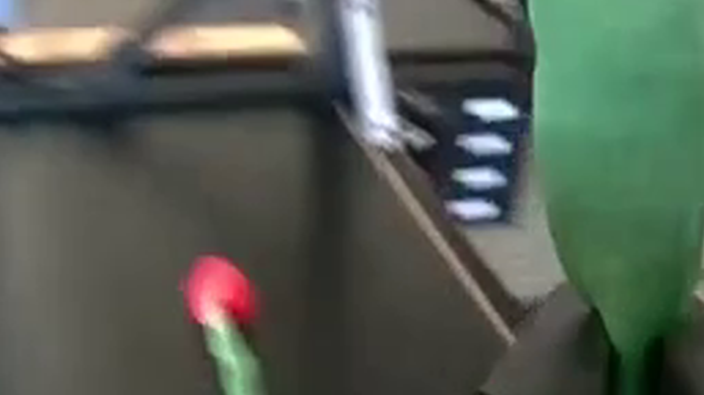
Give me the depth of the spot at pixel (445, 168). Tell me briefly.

From the lens, the spot at pixel (445, 168) is about 38.2 in away.

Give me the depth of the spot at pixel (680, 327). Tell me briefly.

From the lens, the spot at pixel (680, 327) is about 3.4 in away.

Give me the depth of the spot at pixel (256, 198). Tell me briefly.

From the lens, the spot at pixel (256, 198) is about 28.9 in away.

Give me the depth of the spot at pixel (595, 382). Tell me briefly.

From the lens, the spot at pixel (595, 382) is about 2.9 in away.

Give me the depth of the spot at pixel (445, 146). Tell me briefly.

From the lens, the spot at pixel (445, 146) is about 37.6 in away.

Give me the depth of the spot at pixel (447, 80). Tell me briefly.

From the lens, the spot at pixel (447, 80) is about 36.4 in away.

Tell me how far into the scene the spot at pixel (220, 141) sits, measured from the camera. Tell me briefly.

From the lens, the spot at pixel (220, 141) is about 31.9 in away.

